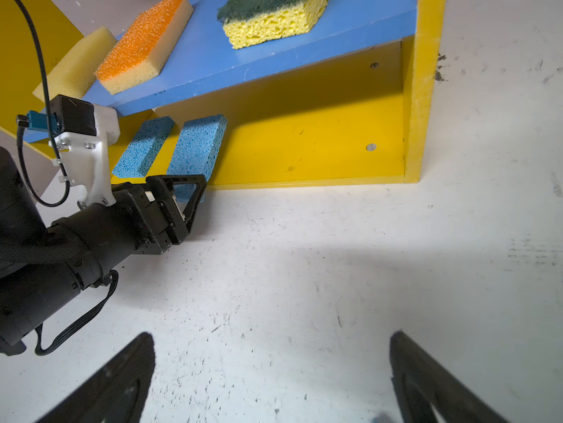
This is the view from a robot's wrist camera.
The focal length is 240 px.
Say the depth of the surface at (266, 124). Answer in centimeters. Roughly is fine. Close to 34cm.
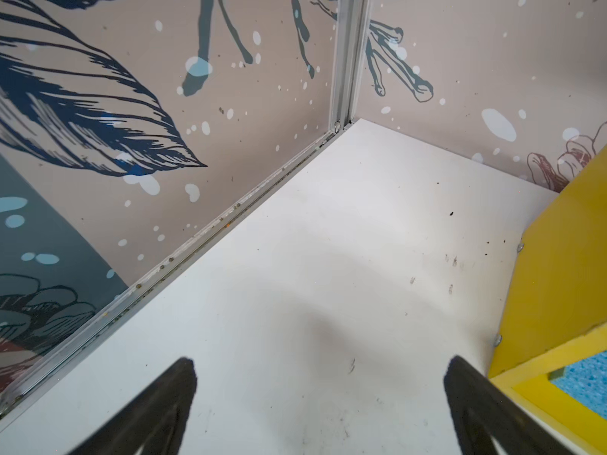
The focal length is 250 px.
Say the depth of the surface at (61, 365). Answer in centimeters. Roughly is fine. Close to 27cm.
